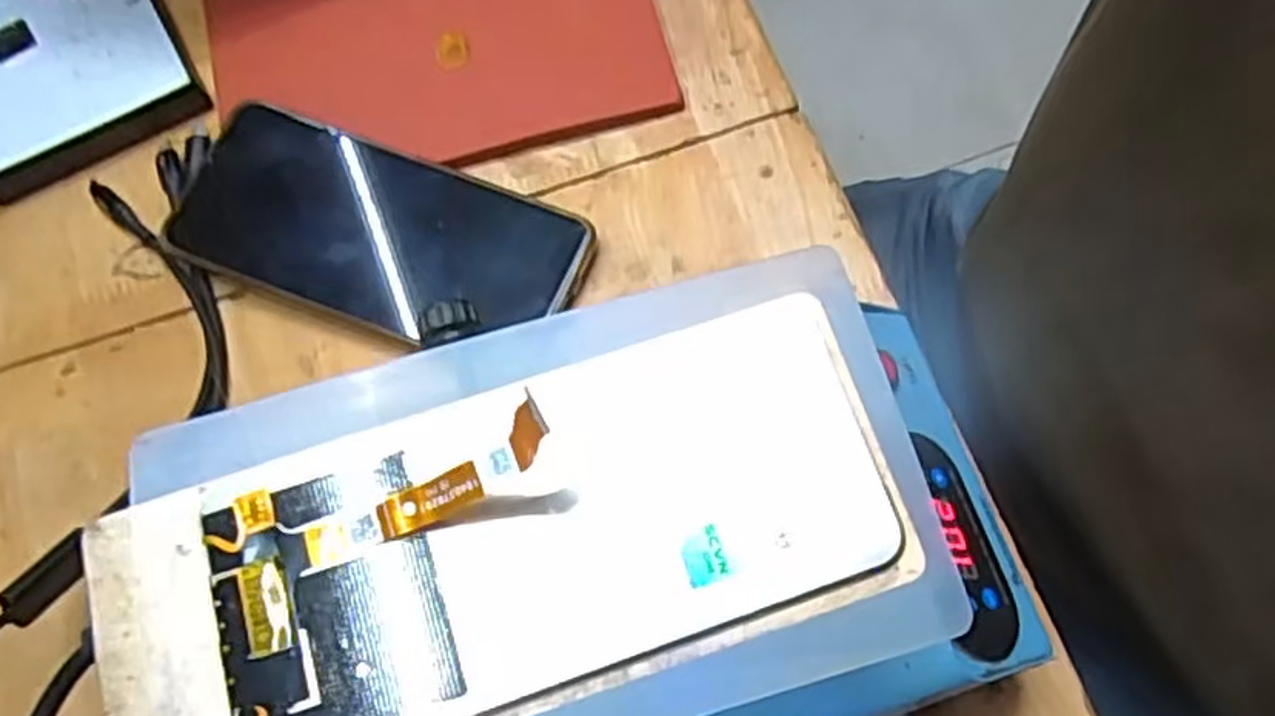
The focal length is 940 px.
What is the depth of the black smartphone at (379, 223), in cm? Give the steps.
Opposite edges: (198, 169), (568, 307)
True size across the view ≈ 16.5 cm
Size in pixels = √((568 - 198)² + (307 - 169)²) = 395 px
Distance = focal length × true size / size in pixels = 940 × 16.5 / 395 = 39.3 cm
